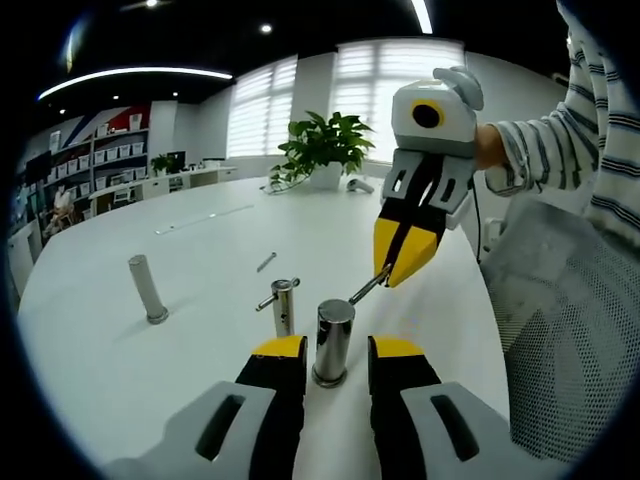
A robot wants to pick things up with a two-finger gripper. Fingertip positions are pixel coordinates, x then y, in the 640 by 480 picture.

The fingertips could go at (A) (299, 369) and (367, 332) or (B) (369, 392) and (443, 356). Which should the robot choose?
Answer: A

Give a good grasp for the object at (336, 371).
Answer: [[298, 343], [366, 351]]

